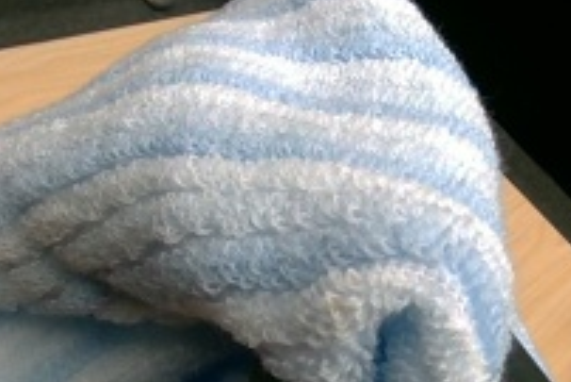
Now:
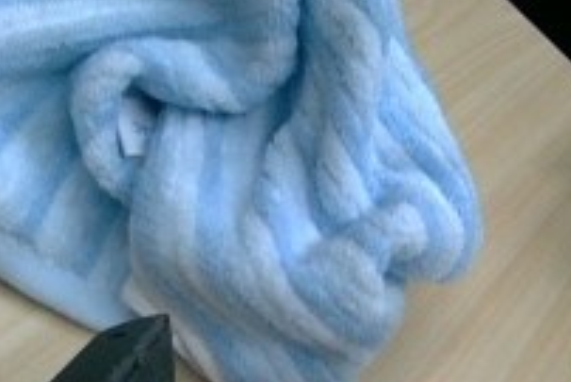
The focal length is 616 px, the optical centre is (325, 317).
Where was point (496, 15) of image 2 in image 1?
[550, 250]
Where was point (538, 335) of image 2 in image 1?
out of view
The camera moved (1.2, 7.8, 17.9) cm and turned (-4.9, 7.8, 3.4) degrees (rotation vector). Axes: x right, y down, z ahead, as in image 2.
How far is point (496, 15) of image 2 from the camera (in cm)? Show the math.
In image 1: (550, 250)
Lens distortion: small
Corrected for the turn = (550, 250) rotated by (4.9, -7.8, -3.4) degrees = (456, 189)
Shift in y = 189 − 15 = 174 px
Pixels from centre = 189 − 317 = -128 px
Depth = (focal length × move down − pixels from centre × move ahead) / shift = (616 × 7.8 − (-128) × 17.9) / 174 = (4804.8 − (-2291.2)) / 174 = 7096 / 174 = 40.8 cm
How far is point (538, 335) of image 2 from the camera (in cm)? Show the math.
In image 1: out of view, so can't triangulate
Estimated depth ≈ 26.9 cm
